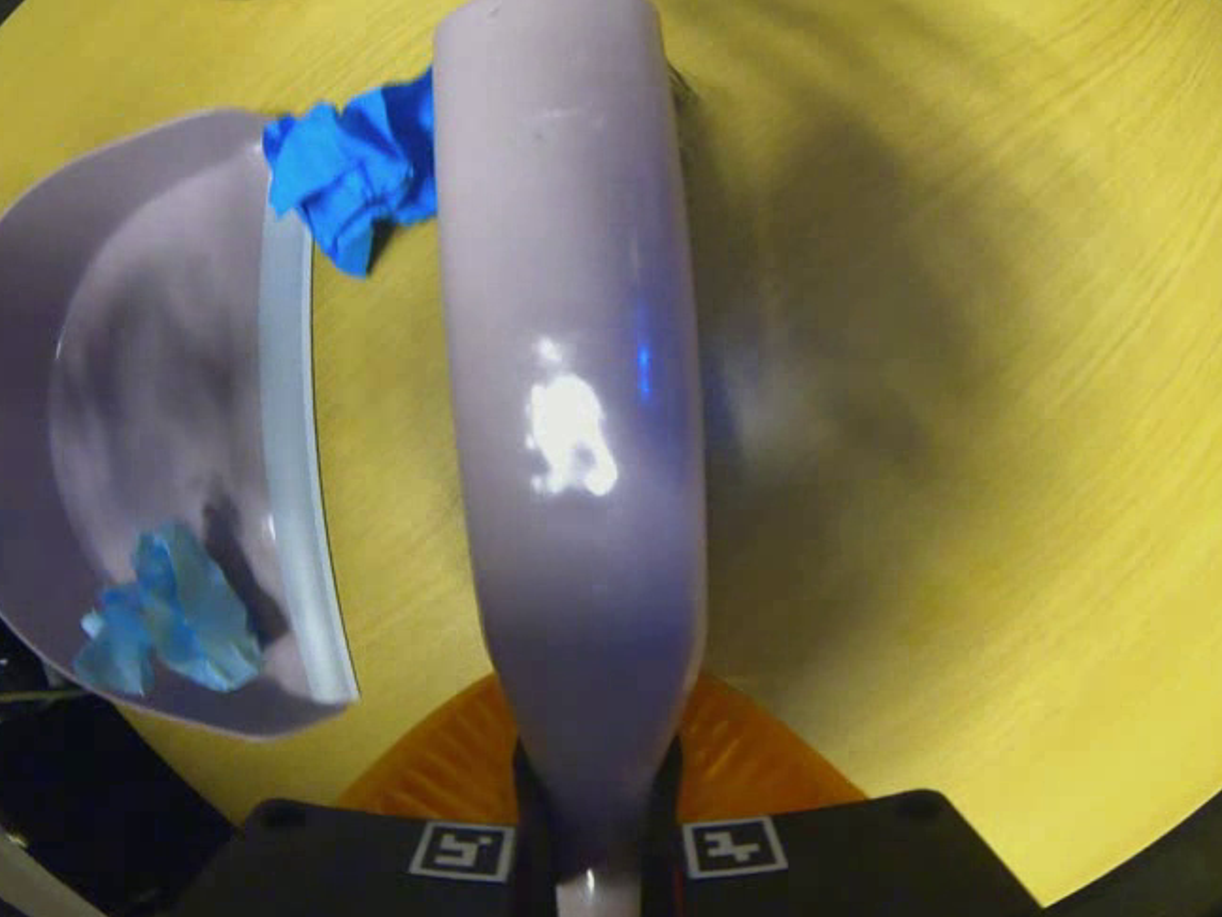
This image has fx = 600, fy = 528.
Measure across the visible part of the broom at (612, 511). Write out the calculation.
Actual size ≈ 3.4 cm
Edge pixels: (466, 523), (707, 504)
Size in the image = sqrt((707 - 466)^2 + (523 - 504)^2) = 242 px
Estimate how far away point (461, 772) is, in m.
0.083
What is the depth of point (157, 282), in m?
0.170
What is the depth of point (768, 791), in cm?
7.5
